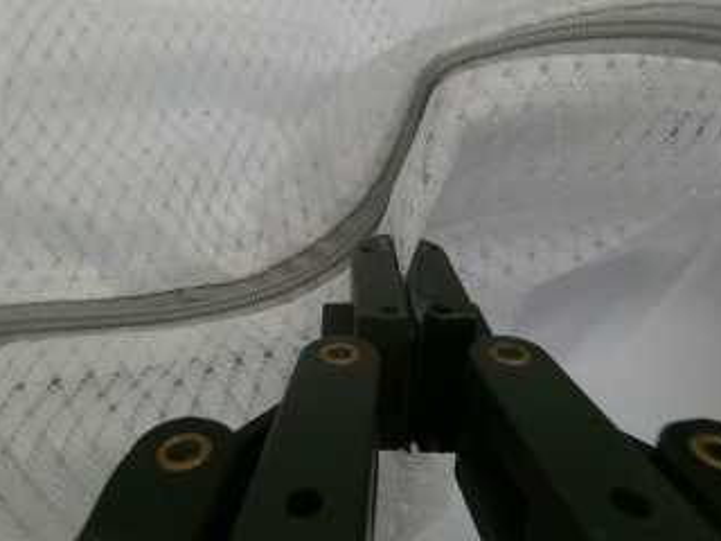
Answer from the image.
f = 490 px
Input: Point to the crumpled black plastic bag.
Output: I don't see a crumpled black plastic bag.
